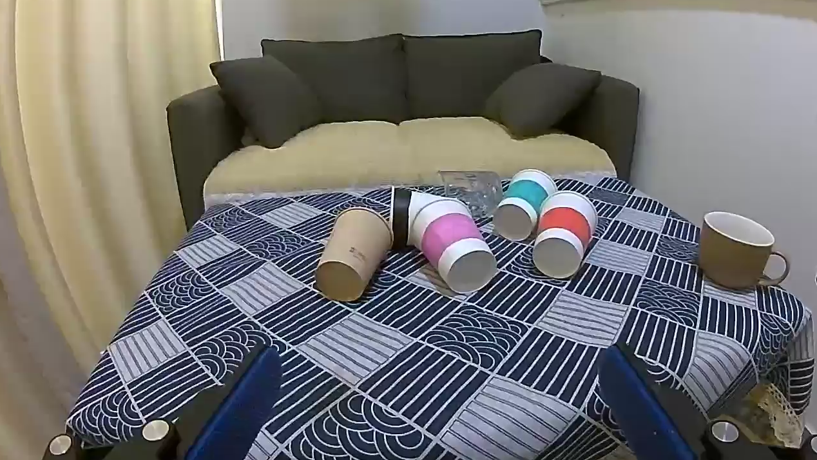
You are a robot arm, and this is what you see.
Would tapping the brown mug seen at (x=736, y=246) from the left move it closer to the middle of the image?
no
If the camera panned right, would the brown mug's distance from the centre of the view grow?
no
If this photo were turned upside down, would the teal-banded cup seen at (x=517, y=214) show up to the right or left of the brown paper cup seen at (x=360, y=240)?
left
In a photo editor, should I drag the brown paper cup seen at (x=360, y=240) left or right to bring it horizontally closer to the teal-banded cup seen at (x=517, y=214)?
right
